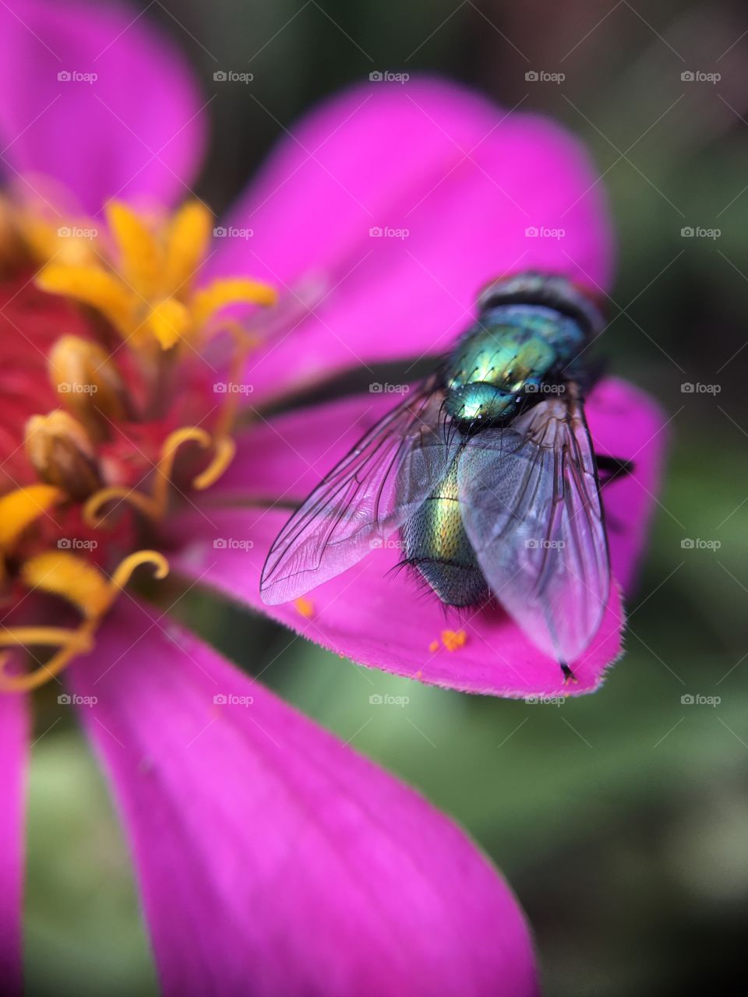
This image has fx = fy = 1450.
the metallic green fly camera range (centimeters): 4
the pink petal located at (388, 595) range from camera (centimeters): 4
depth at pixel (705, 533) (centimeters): 5
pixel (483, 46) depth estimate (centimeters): 5
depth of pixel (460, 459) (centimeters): 4
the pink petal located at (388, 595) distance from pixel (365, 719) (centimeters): 1
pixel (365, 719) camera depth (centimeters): 5
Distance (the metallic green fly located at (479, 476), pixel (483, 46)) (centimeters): 2
